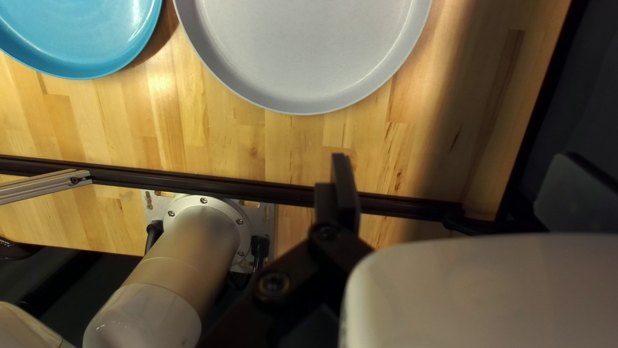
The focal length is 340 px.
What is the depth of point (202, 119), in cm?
41.8
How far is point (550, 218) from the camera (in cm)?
14.1
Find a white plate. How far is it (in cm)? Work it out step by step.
Location: (301, 54)
Edge pixels: (201, 57), (406, 57)
Apparent size = 406 - 201 = 205 px
Real size ~ 21.3 cm
Distance from the camera = focal length * real size / apparent size = 340 * 21.3 / 205 = 35.3 cm
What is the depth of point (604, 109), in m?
0.31
